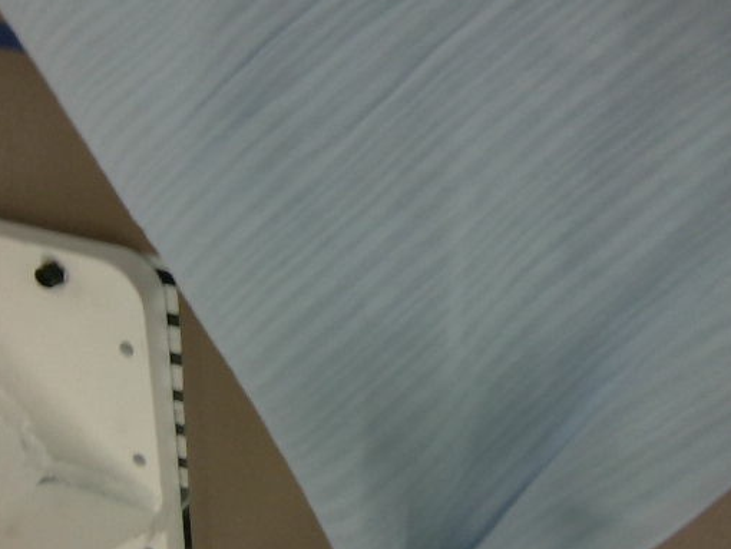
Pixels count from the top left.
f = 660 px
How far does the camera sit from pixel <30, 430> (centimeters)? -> 33.7 centimeters.
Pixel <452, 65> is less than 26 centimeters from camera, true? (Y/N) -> Y.
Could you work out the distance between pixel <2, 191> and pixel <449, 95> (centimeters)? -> 19.9 centimeters.
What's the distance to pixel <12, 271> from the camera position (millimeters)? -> 299 millimeters.
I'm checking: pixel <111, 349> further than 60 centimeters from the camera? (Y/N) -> N.
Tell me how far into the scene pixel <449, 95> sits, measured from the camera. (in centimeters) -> 20.3 centimeters.
